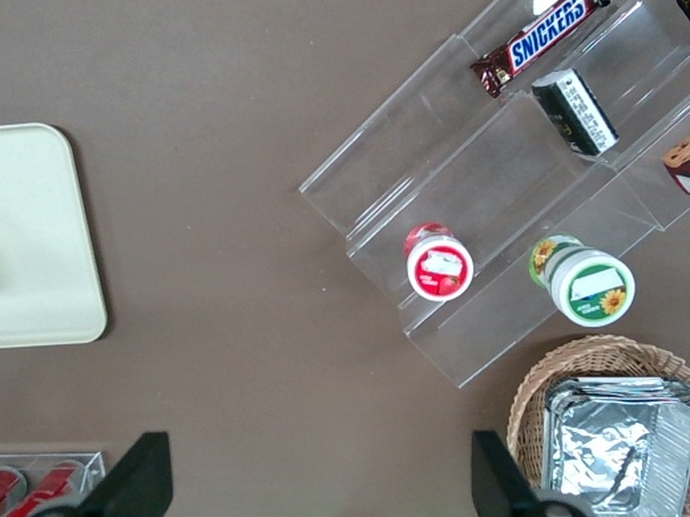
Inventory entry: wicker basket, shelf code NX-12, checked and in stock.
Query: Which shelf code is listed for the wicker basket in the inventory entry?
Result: The shelf code listed is NX-12.
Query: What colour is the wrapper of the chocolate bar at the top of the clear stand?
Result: Dark brown
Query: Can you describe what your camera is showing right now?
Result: A clear stepped stand holding a chocolate bar, a small dark box and two round tubs sits on a grey-brown surface, with a pale tray to the left and a foil-wrapped item in a wicker basket below.
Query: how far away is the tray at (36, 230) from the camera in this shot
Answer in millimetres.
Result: It's 620 mm away.
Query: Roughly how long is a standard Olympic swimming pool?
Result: 50 metres
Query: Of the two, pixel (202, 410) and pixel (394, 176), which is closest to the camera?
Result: Pixel (394, 176), I think.
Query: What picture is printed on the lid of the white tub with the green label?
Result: It has a yellow sunflower printed on it.
